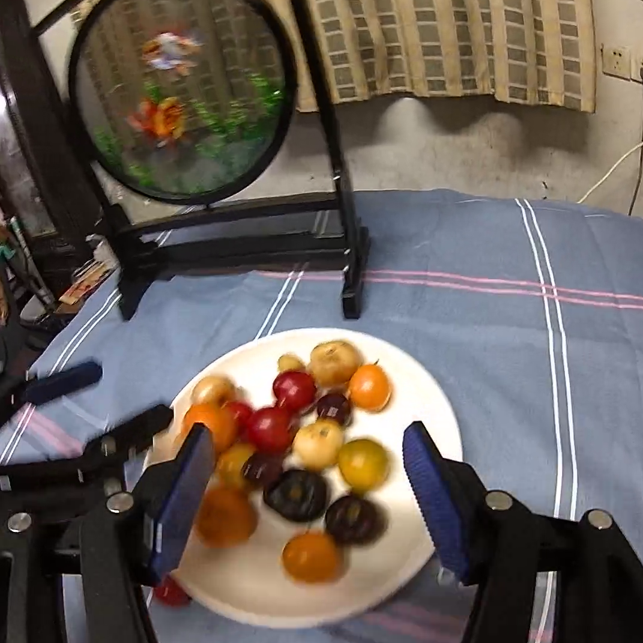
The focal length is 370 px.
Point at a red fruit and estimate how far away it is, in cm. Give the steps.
Location: (293, 388)
Edges: (272, 391), (316, 391)
Size in pixels = 316 - 272 = 44 px
Physical size: about 3.7 cm
Distance = focal length * physical size / size in pixels = 370 * 3.7 / 44 = 31.1 cm
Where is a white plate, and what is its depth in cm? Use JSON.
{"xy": [243, 583], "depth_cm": 22.2}
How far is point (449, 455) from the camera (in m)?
0.239
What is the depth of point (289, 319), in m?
0.424
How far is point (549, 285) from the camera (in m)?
0.337
